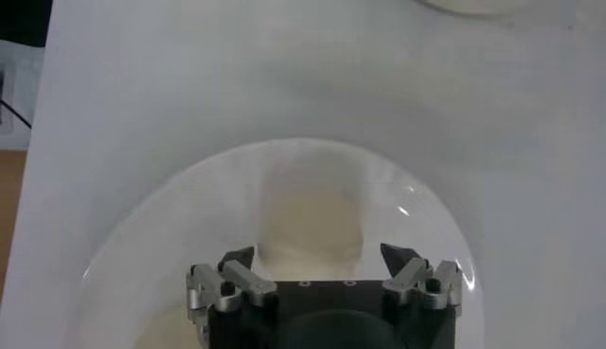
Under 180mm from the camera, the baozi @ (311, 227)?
No
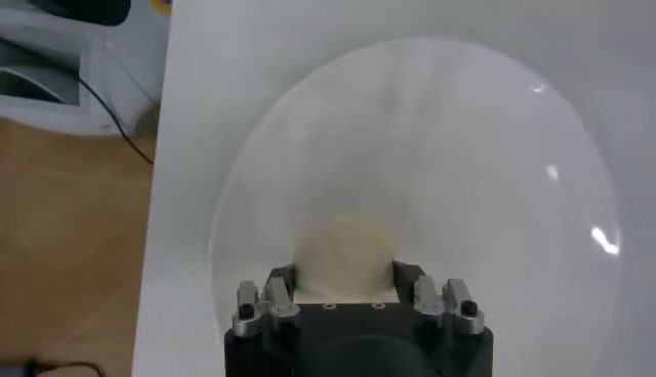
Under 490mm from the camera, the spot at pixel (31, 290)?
No
